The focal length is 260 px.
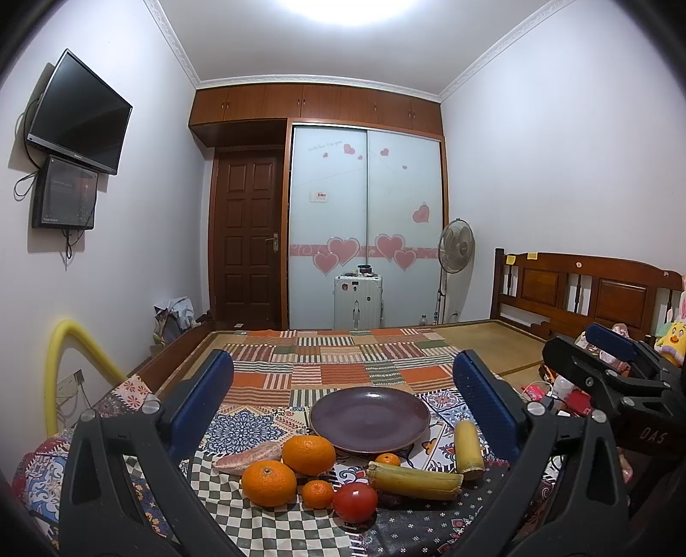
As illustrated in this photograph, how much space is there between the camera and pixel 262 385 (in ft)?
2.780

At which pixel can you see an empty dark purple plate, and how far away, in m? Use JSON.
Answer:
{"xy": [369, 419], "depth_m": 0.394}

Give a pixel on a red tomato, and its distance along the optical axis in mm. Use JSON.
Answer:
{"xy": [355, 501], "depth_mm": 191}

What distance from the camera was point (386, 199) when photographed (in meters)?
2.323

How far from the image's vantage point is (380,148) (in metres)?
2.267

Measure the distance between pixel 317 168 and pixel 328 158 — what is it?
0.135 metres

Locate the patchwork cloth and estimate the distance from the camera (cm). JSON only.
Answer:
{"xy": [343, 364], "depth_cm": 105.2}

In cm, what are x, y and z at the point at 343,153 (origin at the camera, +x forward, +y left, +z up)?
(223.5, 0.6, 112.7)

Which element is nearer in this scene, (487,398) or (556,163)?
(487,398)

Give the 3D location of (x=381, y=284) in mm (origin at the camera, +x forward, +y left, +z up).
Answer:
(1978, -283, -61)

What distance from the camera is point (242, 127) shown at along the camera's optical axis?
215.4cm

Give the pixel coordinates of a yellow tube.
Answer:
(51,378)

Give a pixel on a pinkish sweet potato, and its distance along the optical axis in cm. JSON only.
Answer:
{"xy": [248, 457], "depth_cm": 26.8}

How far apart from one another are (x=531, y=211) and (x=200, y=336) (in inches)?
80.88

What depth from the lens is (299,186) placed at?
2.219 meters

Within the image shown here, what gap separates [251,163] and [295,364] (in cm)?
246.3

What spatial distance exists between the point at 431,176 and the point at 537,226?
130.6 centimetres

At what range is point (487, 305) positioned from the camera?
1828 mm

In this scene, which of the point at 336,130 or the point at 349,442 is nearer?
the point at 349,442

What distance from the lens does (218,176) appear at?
8.622 ft

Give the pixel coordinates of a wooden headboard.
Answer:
(600, 295)

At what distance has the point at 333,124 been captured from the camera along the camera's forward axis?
2.155m

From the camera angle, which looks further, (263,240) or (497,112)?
(263,240)
